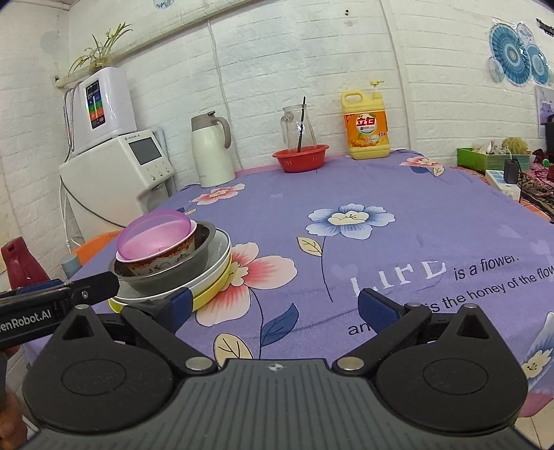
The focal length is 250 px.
> Work out which of the spot at (291, 141) and the spot at (203, 390) is closer to the camera.
the spot at (203, 390)
> Which is the more distant of the spot at (227, 394) and the spot at (173, 180)?
the spot at (173, 180)
> If you measured straight from the spot at (410, 280) to the spot at (173, 180) with a ruler, what would you get?
100.8 centimetres
> Does the gap between the lens and the spot at (432, 132) exceed 40 centimetres?
yes
